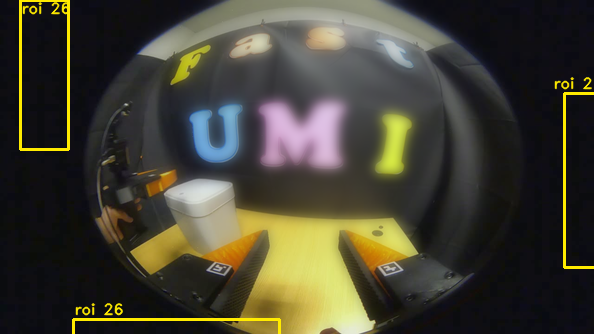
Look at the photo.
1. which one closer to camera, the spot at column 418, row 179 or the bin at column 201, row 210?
The bin at column 201, row 210, I think.
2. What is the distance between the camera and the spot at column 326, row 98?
The camera is 20.9 inches from the spot at column 326, row 98.
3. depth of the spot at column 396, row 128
Maybe 20.6 inches.
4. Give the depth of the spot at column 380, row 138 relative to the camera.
Approximately 21.6 inches.
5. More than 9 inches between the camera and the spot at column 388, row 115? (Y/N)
Y.
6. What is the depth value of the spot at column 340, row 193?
The depth is 25.6 inches.
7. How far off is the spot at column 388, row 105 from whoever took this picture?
Its depth is about 19.9 inches.
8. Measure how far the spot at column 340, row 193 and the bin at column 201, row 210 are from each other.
It's about 21.9 inches.
